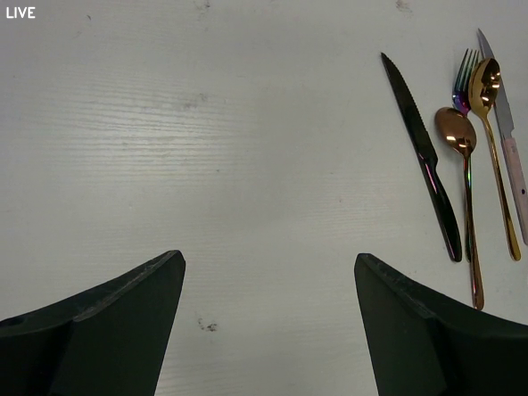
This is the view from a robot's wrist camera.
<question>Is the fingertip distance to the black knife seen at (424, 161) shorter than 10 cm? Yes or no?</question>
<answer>no</answer>
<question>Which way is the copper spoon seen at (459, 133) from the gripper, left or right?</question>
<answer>right</answer>
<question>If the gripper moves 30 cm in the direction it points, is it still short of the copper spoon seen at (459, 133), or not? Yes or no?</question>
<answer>no</answer>
